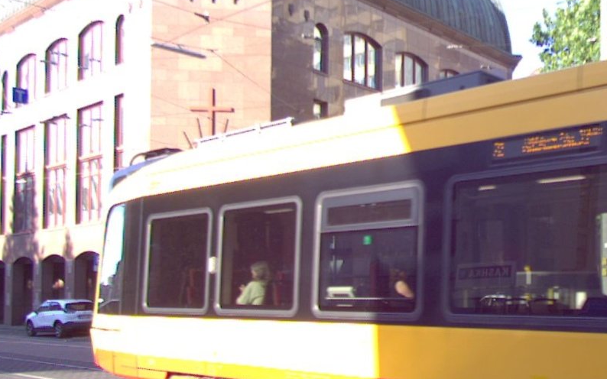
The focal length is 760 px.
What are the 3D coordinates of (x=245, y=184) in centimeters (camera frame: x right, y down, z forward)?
(-63, -4, 919)

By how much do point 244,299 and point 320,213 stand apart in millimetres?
2891

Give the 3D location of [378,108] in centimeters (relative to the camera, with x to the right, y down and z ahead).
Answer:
(75, -76, 761)

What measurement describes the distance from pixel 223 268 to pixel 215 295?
1.05 metres

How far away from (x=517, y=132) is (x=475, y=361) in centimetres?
192

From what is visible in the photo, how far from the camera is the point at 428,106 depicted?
7.04 m

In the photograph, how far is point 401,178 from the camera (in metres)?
7.37

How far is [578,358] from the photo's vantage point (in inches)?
217

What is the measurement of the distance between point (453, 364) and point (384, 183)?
1.96 m

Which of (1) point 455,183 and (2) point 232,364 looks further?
(2) point 232,364

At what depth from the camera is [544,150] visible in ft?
19.9

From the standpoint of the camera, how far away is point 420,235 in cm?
802

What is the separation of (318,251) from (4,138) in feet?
129

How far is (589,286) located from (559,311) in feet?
6.74

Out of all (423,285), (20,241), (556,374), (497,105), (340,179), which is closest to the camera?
(556,374)

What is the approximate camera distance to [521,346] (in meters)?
5.90

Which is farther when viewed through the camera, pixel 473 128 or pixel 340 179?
pixel 340 179

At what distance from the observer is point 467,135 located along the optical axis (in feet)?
21.9

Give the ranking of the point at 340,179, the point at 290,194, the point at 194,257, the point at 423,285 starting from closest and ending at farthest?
the point at 340,179 → the point at 290,194 → the point at 423,285 → the point at 194,257

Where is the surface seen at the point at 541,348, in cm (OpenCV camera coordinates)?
(188, 122, 576)

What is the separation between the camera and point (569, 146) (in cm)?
589

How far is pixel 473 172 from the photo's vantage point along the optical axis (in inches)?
258

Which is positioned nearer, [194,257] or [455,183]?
[455,183]
